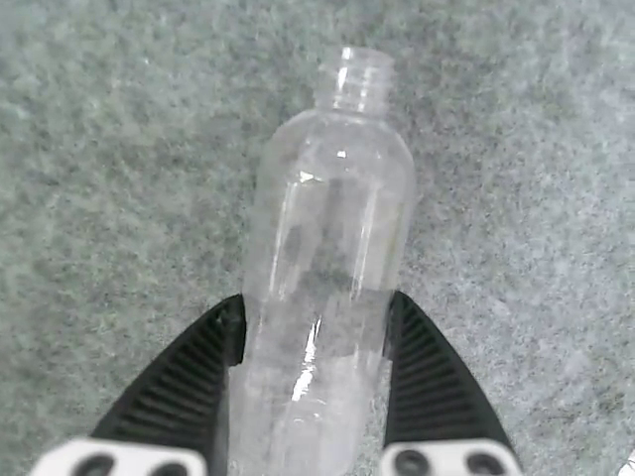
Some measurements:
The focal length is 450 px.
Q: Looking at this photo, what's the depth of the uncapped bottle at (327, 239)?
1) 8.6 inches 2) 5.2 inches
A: 2)
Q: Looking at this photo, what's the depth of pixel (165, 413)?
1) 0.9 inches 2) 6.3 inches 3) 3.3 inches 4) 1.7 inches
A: 3)
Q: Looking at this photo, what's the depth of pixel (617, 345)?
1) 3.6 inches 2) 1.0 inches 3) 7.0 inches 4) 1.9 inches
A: 3)
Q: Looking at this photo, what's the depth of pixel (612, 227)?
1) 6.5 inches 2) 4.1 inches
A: 1)
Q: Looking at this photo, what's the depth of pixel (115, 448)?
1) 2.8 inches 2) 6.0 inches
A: 1)
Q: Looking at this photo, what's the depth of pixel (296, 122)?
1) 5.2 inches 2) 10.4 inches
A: 1)
